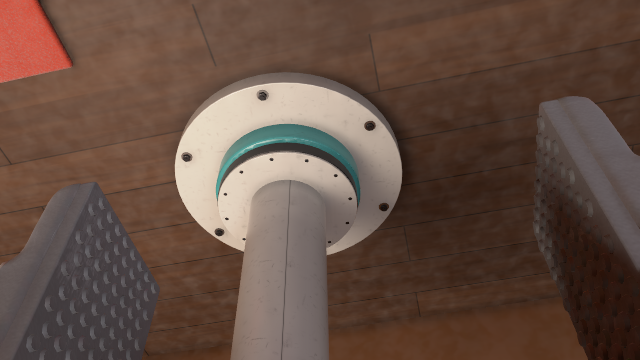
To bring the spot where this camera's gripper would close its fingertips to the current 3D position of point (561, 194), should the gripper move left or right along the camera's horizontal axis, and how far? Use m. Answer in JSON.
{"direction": "right", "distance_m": 0.045}

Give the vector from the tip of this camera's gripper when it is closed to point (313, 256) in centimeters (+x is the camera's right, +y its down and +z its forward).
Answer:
(-1.3, 14.0, 95.1)

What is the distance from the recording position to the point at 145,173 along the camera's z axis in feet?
4.56

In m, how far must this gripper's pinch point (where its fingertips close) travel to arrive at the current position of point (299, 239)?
0.97

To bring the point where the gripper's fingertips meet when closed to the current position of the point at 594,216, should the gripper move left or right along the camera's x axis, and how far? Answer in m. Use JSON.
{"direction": "right", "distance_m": 0.044}

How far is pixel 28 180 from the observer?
1400mm

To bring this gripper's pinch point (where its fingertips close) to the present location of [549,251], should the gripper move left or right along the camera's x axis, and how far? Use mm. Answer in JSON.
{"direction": "right", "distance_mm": 49}

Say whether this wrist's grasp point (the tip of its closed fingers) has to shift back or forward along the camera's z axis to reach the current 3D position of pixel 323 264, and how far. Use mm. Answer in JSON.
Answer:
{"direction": "forward", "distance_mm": 972}

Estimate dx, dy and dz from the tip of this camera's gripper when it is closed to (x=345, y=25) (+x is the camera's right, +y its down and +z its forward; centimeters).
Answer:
(5.1, -32.1, 102.2)

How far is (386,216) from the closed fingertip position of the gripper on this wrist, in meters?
1.31

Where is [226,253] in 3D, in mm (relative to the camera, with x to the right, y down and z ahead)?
(-259, 204, 1570)

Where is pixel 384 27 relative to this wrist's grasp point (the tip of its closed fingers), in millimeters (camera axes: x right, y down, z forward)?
(131, -318, 1026)

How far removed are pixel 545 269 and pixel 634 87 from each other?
596 millimetres

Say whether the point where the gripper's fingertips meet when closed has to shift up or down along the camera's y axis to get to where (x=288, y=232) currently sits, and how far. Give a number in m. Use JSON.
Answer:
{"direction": "down", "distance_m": 0.096}

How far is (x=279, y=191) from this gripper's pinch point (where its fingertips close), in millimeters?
1070

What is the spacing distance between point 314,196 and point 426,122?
0.32 metres

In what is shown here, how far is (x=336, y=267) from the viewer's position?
63.42 inches

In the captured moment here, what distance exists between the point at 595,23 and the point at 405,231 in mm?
675

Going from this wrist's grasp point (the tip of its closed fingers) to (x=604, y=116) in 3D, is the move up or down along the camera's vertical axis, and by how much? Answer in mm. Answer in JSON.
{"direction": "up", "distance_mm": 18}

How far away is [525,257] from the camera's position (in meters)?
1.59
